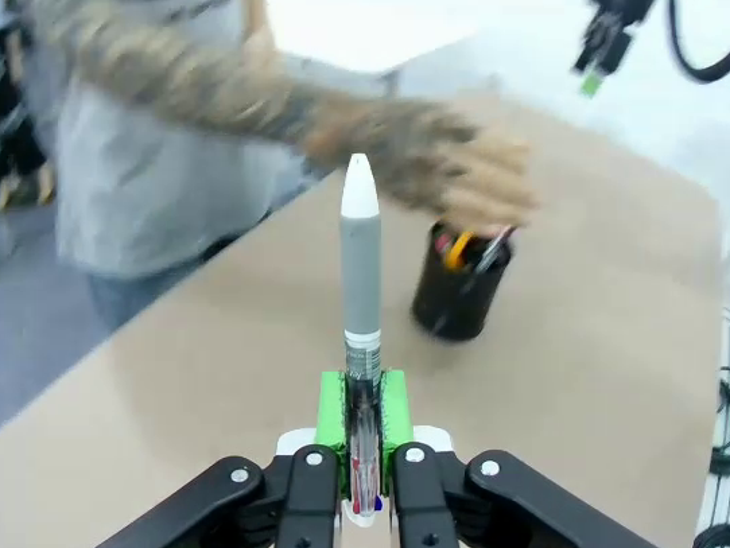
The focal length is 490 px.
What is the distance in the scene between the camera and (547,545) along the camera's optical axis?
7.9 centimetres

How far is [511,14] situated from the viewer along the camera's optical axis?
163.7 cm

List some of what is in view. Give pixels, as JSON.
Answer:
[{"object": "silver-white pen", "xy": [361, 257]}]

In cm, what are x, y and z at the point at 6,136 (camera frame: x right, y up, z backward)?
(-168.6, 64.8, -179.5)

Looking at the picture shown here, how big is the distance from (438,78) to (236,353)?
1830mm

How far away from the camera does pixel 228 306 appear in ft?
1.616

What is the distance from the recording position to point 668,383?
0.461 m

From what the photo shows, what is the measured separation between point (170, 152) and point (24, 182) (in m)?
2.055

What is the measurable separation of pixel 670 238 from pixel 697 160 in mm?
1219

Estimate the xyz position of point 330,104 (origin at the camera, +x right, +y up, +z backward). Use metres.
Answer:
(-0.028, 0.143, -0.395)

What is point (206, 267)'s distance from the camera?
528 millimetres

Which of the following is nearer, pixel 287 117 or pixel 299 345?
pixel 287 117

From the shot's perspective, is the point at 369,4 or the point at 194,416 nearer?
the point at 194,416

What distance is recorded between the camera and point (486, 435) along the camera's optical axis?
411 millimetres

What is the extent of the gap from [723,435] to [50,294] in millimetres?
2026

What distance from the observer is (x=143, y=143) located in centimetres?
50.3

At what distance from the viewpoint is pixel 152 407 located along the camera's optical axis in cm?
40.0

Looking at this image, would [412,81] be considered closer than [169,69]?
No
